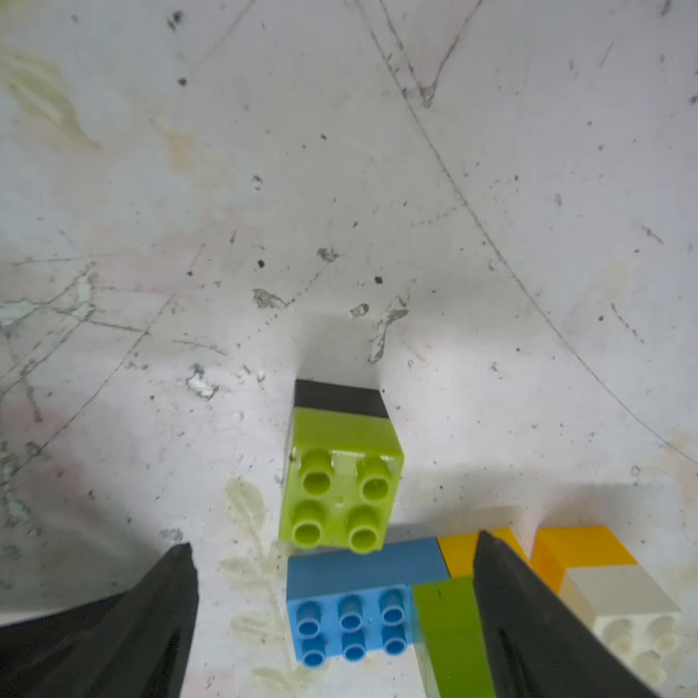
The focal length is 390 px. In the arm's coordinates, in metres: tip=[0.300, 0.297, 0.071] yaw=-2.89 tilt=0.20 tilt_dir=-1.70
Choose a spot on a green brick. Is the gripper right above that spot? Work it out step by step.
Green brick: pixel (344, 449)
Going straight down, the gripper lands at: (330, 515)
Gap right in the image ≈ 0.003 m
Gap up in the image ≈ 0.020 m
Image right, in the arm's axes = (cos(yaw), sin(yaw)) = (cos(-2.89), sin(-2.89)) = (-0.969, -0.249)
Image up, in the arm's axes = (-sin(yaw), cos(yaw)) = (0.249, -0.969)
Move = gap right · image right + gap up · image up = 0.003 · (-0.969, -0.249) + 0.020 · (0.249, -0.969) = (0.002, -0.020) m
Goal = tip + move = (0.300, 0.297) + (0.002, -0.020) = (0.302, 0.277) m
Distance to move = √(0.002² + (-0.020)²) = 0.02010 m
Lined up (within 0.02 m)? 0.02010 ≥ 0.02, so no
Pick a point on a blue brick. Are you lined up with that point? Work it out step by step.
Blue brick: pixel (352, 612)
Going straight down, the gripper lands at: (330, 515)
Gap right in the image ≈ 0.010 m
Gap up in the image ≈ -0.056 m
Image right, in the arm's axes = (cos(yaw), sin(yaw)) = (cos(-2.89), sin(-2.89)) = (-0.969, -0.249)
Image up, in the arm's axes = (-sin(yaw), cos(yaw)) = (0.249, -0.969)
Move = gap right · image right + gap up · image up = 0.010 · (-0.969, -0.249) + (-0.056) · (0.249, -0.969) = (-0.024, 0.052) m
Goal = tip + move = (0.300, 0.297) + (-0.024, 0.052) = (0.276, 0.349) m
Distance to move = √((-0.024)² + 0.052²) = 0.057 m
Lined up (within 0.02 m)? 0.057 ≥ 0.02, so no
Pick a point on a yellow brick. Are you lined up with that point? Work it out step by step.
Yellow brick: pixel (588, 546)
Going straight down, the gripper lands at: (330, 515)
Gap right in the image ≈ 0.111 m
Gap up in the image ≈ -0.044 m
Image right, in the arm's axes = (cos(yaw), sin(yaw)) = (cos(-2.89), sin(-2.89)) = (-0.969, -0.249)
Image up, in the arm's axes = (-sin(yaw), cos(yaw)) = (0.249, -0.969)
Move = gap right · image right + gap up · image up = 0.111 · (-0.969, -0.249) + (-0.044) · (0.249, -0.969) = (-0.119, 0.015) m
Goal = tip + move = (0.300, 0.297) + (-0.119, 0.015) = (0.181, 0.312) m
Distance to move = √((-0.119)² + 0.015²) = 0.120 m
Lined up (within 0.02 m)? 0.120 ≥ 0.02, so no
